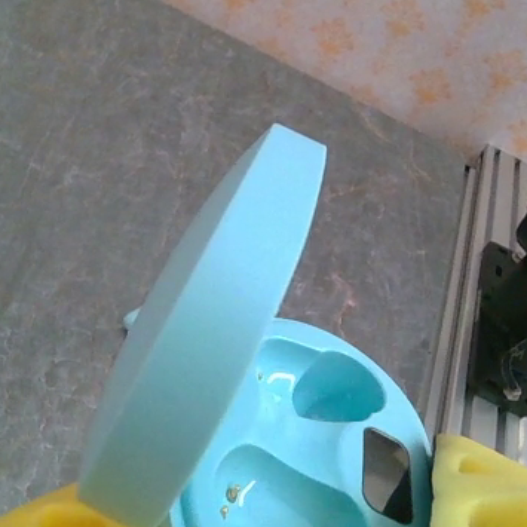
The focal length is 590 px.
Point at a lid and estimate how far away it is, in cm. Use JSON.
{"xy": [215, 296], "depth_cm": 5.9}
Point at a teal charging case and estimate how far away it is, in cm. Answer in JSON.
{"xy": [253, 443], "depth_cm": 7.7}
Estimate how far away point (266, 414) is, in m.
0.083
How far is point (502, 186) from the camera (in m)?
0.709
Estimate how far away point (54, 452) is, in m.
0.334
